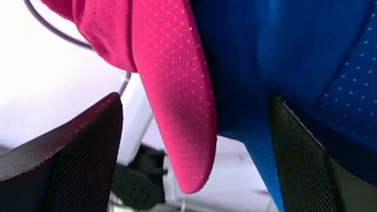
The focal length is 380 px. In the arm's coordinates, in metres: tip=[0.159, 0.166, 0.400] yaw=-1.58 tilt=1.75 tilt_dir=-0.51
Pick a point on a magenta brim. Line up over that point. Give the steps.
Magenta brim: pixel (174, 109)
Where the gripper would land: (225, 105)
Offset right in the picture ~ -0.008 m
Offset up in the picture ~ -0.002 m
Picture right, in the arm's axes = (cos(yaw), sin(yaw)) = (cos(-1.58), sin(-1.58)) = (-0.009, -1.000)
Picture up, in the arm's axes = (-sin(yaw), cos(yaw)) = (1.000, -0.009)
Move = offset right * picture right + offset up * picture up = -0.008 * (-0.009, -1.000) + (-0.002) * (1.000, -0.009) = (-0.002, 0.008) m
New position = tip + move = (0.159, 0.166) + (-0.002, 0.008) = (0.157, 0.174) m
Distance to move = sqrt((-0.002)**2 + 0.008**2) = 0.008 m
Lined up already (within 0.02 m)? 0.008 < 0.02, so yes
